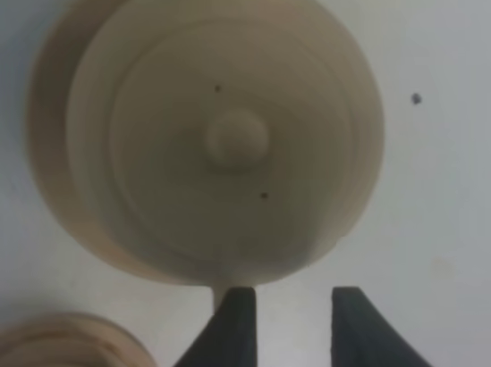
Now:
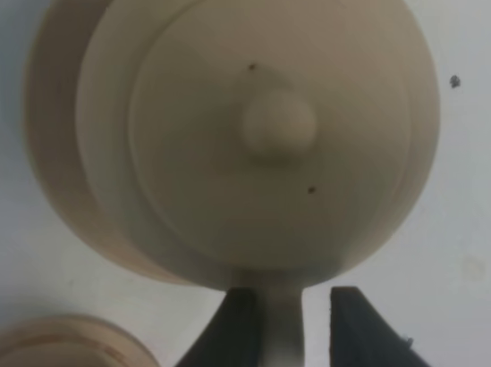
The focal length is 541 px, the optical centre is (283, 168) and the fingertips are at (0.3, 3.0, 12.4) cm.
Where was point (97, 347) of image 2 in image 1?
[96, 343]
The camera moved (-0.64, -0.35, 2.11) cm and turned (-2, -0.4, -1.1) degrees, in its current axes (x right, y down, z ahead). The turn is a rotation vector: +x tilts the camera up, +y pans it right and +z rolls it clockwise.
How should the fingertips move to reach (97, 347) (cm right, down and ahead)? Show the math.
Match in image 1: (96, 343)
Lens distortion: small
Corrected for the turn = (96, 343) rotated by (2, 0.4, 1.1) degrees = (99, 318)
Shift in y = 318 - 347 = -29 px
Pixels from centre = 318 - 168 = 150 px
Depth = (focal length · move down - pixels from centre · move ahead) / shift = (541 · (-0.35) - 150 · 2.11) / (-29) = (-189.35 - 316.5) / (-29) = -505.85 / (-29) = 17.4 cm
Right of the camera = (x - centre x) · depth / focal length = (97 - 283) · 17.4 / 541 = -6.0 cm
Down from the camera = (y - centre y) · depth / focal length = (347 - 168) · 17.4 / 541 = 5.8 cm
From the fingertips = (right, down, depth) - fingertips = (-6.0, 5.8, 17.4) - (0.3, 3.0, 12.4) = (-6.3, 2.8, 5.0) cm
Is that point where the fingertips would close? no
